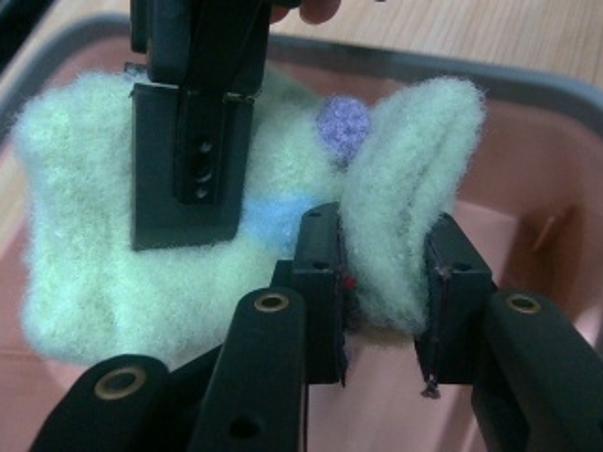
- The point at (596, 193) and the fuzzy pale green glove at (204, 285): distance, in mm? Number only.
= 125
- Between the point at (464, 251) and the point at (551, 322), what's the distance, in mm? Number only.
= 20
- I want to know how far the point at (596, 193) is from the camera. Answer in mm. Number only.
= 126
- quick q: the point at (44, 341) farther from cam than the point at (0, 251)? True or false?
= False.
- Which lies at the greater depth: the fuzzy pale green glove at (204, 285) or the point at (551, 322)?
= fuzzy pale green glove at (204, 285)
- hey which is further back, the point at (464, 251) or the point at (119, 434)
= point at (464, 251)
